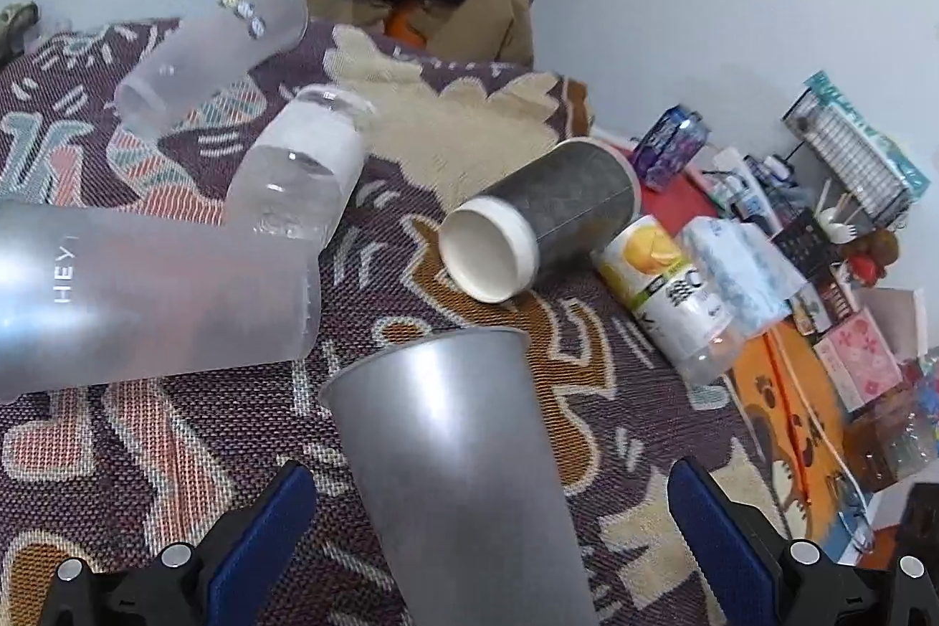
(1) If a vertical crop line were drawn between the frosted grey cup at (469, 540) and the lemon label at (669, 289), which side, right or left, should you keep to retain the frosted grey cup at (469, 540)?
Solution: left
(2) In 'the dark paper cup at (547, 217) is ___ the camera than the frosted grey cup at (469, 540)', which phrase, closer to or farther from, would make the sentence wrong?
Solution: closer to
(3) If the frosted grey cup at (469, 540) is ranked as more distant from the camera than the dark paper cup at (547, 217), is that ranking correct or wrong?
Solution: wrong
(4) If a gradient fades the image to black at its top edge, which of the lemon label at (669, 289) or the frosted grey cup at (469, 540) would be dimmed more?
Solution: the lemon label
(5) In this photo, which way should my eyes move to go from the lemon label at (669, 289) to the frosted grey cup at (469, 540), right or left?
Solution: left
